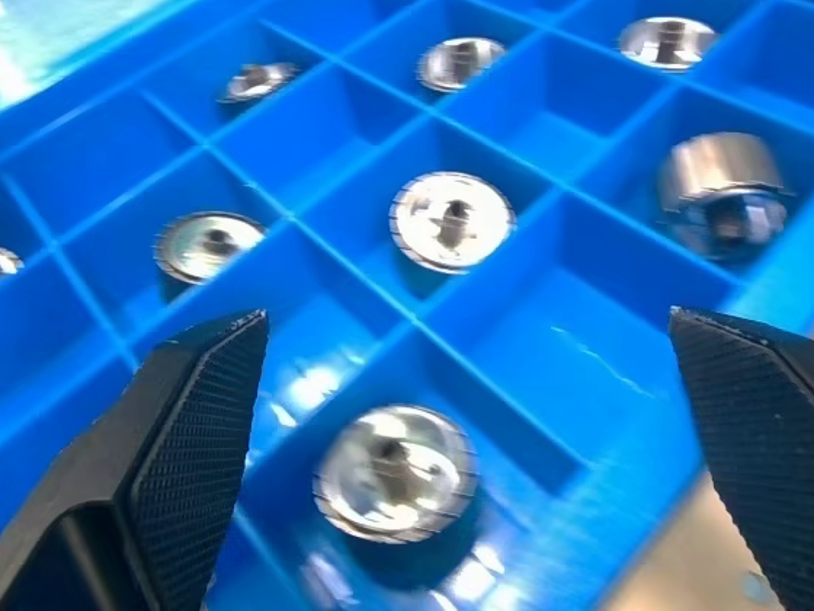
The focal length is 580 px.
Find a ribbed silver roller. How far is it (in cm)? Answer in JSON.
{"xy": [723, 189], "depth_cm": 15.7}
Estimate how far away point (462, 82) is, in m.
0.215
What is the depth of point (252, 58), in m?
0.237
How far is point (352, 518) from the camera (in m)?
0.133
